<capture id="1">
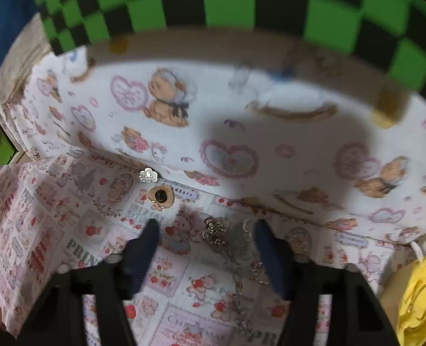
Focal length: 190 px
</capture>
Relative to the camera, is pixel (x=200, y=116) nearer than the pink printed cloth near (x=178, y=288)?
Yes
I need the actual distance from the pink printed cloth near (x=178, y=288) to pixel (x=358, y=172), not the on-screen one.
It comes to 5.6 inches.
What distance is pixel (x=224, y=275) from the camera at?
It's about 4.9 inches away.
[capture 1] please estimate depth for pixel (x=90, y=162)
About 7.8 inches from the camera.
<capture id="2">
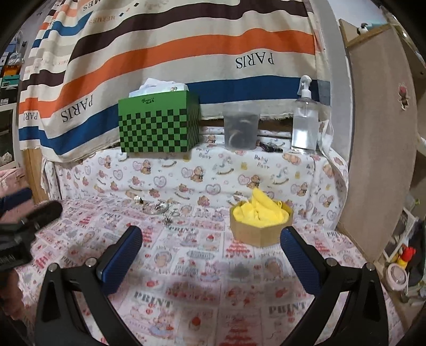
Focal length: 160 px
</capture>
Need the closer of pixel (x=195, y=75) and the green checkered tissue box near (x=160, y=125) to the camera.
the green checkered tissue box near (x=160, y=125)
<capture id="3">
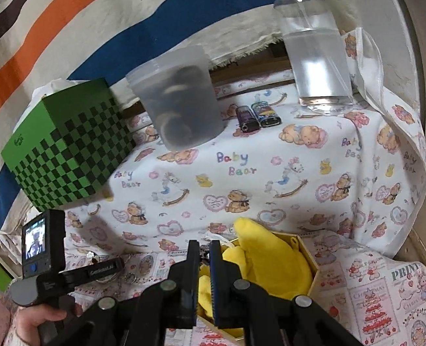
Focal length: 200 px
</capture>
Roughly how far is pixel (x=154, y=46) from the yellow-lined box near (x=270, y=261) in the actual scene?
roughly 12.2 inches
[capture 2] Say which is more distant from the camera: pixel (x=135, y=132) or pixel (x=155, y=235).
It would be pixel (x=135, y=132).
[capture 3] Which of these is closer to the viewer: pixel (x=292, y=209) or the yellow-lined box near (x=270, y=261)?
The yellow-lined box near (x=270, y=261) sits closer.
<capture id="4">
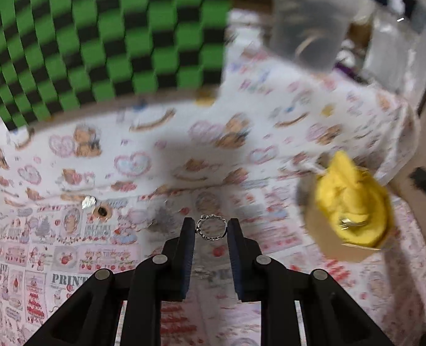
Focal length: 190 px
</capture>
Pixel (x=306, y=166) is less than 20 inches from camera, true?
Yes
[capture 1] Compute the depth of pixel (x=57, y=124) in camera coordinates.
It's roughly 6.5 inches from the lens.
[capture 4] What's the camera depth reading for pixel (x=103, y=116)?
Somewhere near 5.2 inches.
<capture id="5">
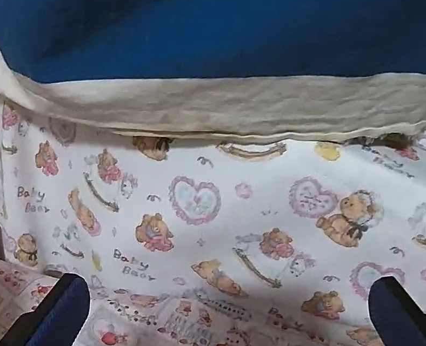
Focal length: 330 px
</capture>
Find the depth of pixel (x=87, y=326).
Estimated at 8.0 inches.
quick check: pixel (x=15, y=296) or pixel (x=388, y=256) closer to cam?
Pixel (x=388, y=256) is the nearer one.
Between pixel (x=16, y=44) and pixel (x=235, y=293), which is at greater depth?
Pixel (x=235, y=293).
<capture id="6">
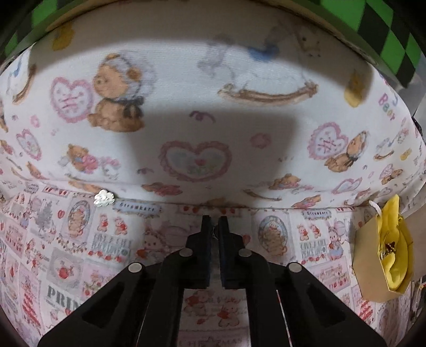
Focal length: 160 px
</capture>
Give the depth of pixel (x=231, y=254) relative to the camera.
Somewhere near 3.1 inches.
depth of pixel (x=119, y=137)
Looks like 2.4 inches.
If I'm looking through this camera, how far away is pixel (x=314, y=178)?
Estimated at 3.6 inches.
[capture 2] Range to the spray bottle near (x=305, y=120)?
Looks like 13.7 inches.
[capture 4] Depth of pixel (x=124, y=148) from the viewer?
Somewhere near 6.4 inches.
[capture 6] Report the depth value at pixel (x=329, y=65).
The camera is 1.4 inches from pixel (x=329, y=65).
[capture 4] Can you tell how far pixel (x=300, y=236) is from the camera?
About 7.7 inches.
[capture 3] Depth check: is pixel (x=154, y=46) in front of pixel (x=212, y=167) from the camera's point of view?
No
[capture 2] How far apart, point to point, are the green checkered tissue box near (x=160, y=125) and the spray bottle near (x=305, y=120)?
Close to 13.9 inches.
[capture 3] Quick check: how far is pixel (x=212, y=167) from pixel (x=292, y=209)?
About 4.2 inches, straight-line.
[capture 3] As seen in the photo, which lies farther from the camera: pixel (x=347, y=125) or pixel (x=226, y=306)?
Farther: pixel (x=347, y=125)
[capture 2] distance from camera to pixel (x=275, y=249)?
Around 9.8 inches.
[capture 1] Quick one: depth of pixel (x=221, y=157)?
It's roughly 4.4 inches from the lens.
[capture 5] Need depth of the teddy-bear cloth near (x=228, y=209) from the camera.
Estimated at 8.2 inches.
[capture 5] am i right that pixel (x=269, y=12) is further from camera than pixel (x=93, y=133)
No
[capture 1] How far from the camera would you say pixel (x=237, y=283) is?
4.8 inches.
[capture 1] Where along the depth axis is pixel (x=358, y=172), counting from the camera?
It's roughly 3.1 inches from the lens.
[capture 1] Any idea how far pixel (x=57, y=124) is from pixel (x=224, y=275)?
Best guess: 9.8 inches.
